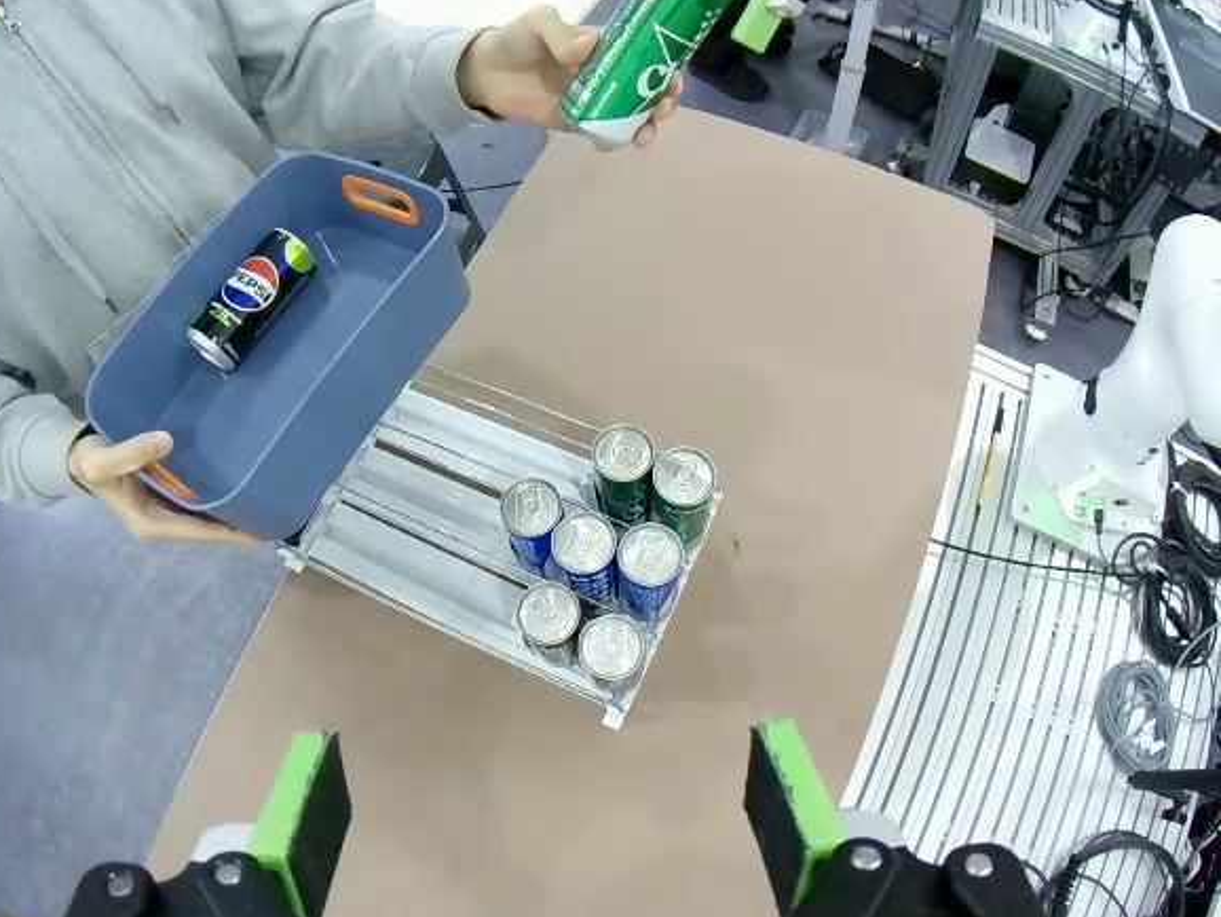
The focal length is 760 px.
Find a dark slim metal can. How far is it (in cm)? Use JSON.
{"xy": [683, 472], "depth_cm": 60.8}
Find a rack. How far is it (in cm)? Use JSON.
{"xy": [406, 529], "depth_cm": 76.5}
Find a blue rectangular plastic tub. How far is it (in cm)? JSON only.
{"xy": [391, 225], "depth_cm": 58.9}
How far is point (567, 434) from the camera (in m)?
0.788
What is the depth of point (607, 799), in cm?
65.9
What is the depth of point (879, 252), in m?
0.838
